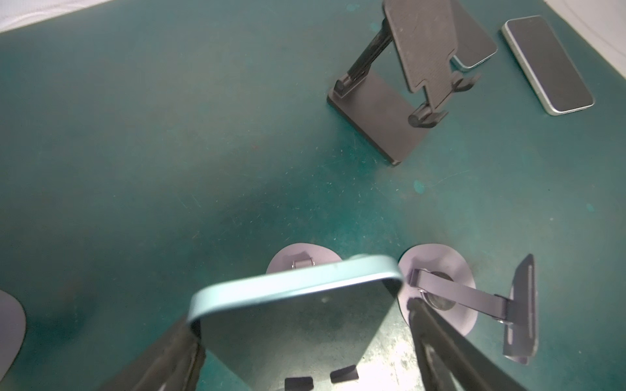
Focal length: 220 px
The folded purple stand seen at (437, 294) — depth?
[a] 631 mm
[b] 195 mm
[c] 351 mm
[b] 195 mm
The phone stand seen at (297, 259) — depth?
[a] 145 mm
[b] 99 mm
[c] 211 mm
[c] 211 mm
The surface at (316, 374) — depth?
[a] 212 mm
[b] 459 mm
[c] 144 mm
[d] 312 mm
[c] 144 mm
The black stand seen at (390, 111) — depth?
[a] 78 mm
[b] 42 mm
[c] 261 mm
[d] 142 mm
[c] 261 mm
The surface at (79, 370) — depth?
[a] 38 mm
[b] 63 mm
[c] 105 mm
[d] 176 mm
[d] 176 mm
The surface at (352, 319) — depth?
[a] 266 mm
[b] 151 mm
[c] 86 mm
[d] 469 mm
[c] 86 mm
